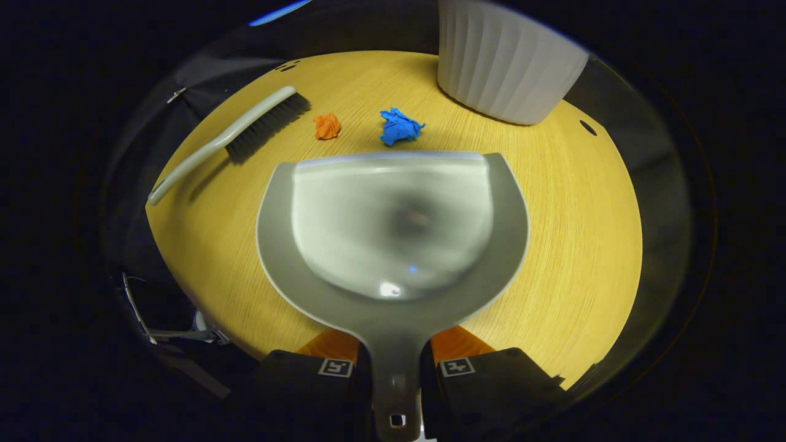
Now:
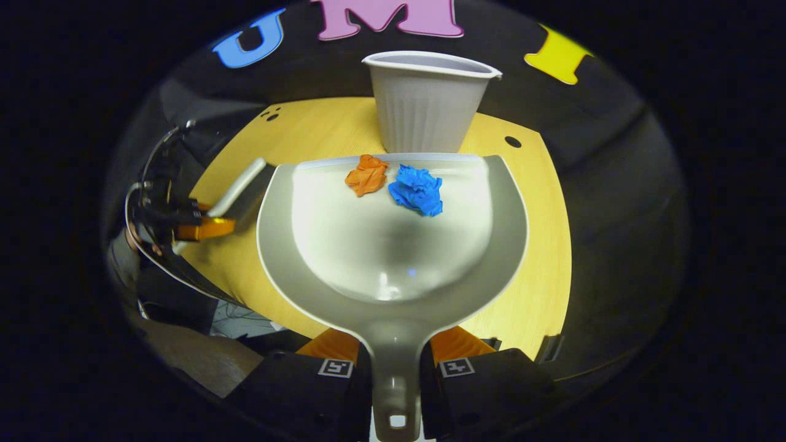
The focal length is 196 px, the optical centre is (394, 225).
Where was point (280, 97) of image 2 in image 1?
[304, 52]
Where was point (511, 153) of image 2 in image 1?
[589, 138]
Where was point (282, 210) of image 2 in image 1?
moved
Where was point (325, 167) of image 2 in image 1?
moved
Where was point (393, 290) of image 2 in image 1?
moved
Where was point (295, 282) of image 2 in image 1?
moved
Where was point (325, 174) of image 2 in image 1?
moved
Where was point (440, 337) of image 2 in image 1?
on the gripper
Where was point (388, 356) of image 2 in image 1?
on the gripper
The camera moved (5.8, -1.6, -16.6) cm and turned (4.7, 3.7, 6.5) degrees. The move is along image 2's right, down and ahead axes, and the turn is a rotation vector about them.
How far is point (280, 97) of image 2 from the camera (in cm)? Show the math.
Same point in image 1: (304, 52)
Lens distortion: too large to triangulate
Estimated depth ≈ 55.2 cm
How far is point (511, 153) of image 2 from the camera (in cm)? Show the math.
Same point in image 1: (589, 138)
Lens distortion: too large to triangulate
Estimated depth ≈ 41.0 cm
